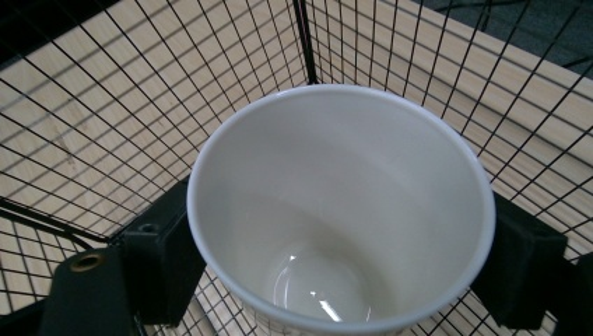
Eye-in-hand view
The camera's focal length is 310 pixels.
### Looking at this photo, what's the depth of the surface at (122,118)?
approx. 289 millimetres

### farther from camera: the surface at (578,300) or the surface at (530,16)?
the surface at (530,16)

### What's the camera's distance to the surface at (81,53)?
approx. 352 millimetres

### Depth of the surface at (469,90) from the viewer?
approx. 234 millimetres

### Work out how far the surface at (469,90) is from the surface at (530,16).
approx. 1129 millimetres

### Say the depth of the surface at (536,101).
approx. 220 millimetres

### What is the depth value of the surface at (491,171)?
approx. 203 millimetres

